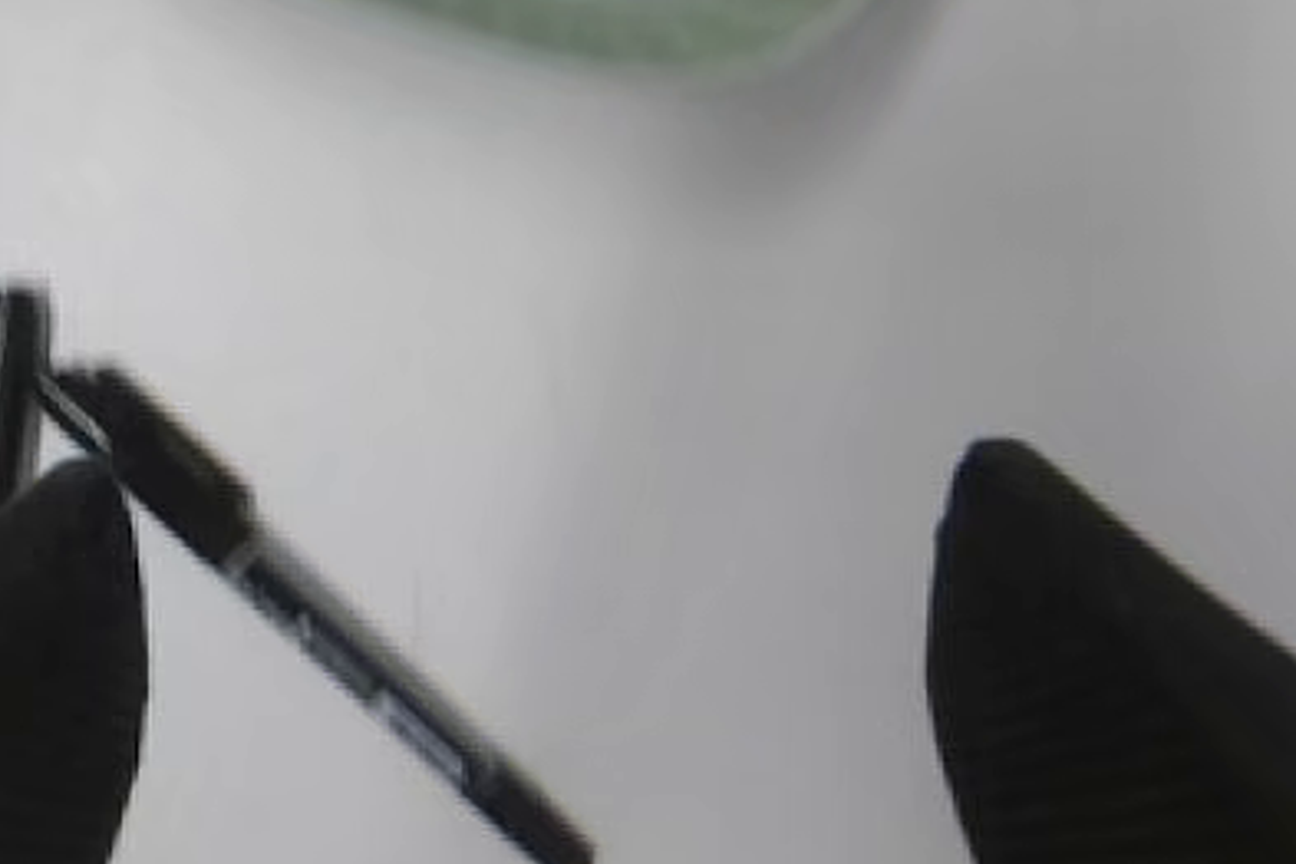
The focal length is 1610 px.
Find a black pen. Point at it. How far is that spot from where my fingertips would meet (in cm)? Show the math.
Where the fingertips would meet: pixel (551, 573), depth ≈ 12.1 cm
Black pen: pixel (117, 423), depth ≈ 29.3 cm
Forward = object depth - fingertip depth = 29.3 - 12.1 = 17.2 cm
Right of the fingertips ≈ -8.0 cm
Down from the fingertips ≈ 0.9 cm
Distance = √(forward² + right² + down²) = √(17.2² + (-8.0)² + 0.9²) = 19.0 cm
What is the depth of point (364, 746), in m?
0.308
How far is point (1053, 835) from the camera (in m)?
0.100
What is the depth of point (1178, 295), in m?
0.309
